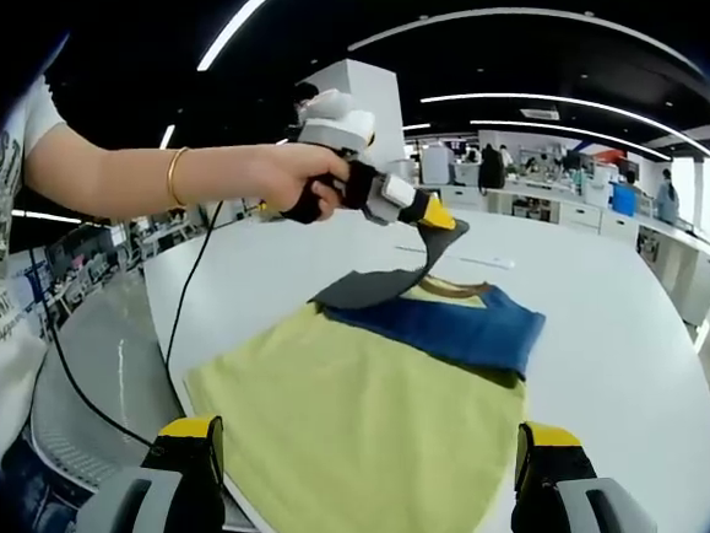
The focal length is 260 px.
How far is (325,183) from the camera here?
23.0cm

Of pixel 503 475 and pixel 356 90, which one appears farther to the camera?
pixel 356 90

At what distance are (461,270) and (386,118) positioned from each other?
332.1 centimetres

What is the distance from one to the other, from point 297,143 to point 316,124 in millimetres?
25

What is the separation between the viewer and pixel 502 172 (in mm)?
2009

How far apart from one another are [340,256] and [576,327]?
525 millimetres

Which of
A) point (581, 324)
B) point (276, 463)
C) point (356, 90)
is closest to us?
point (276, 463)

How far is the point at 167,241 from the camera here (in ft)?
13.712

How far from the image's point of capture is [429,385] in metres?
0.225

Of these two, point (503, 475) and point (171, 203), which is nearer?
point (503, 475)

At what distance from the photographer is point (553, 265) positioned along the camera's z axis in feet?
1.477

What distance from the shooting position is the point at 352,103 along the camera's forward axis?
0.222m

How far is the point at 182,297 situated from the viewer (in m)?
0.547

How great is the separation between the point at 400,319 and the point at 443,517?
24.8 cm

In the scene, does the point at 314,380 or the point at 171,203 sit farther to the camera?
the point at 314,380

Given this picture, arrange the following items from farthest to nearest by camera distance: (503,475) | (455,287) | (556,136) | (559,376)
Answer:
(556,136), (455,287), (559,376), (503,475)

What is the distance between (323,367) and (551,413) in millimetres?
244

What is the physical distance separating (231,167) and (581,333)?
43.2 centimetres

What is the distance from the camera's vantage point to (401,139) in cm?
332.7

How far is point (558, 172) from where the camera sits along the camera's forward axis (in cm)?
383.5

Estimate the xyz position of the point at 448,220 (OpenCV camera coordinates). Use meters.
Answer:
(0.097, -0.050, 0.261)

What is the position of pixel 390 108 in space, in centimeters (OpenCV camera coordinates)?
(46.2, -222.6, 313.6)

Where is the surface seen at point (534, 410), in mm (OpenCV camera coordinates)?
(162, 124, 166)
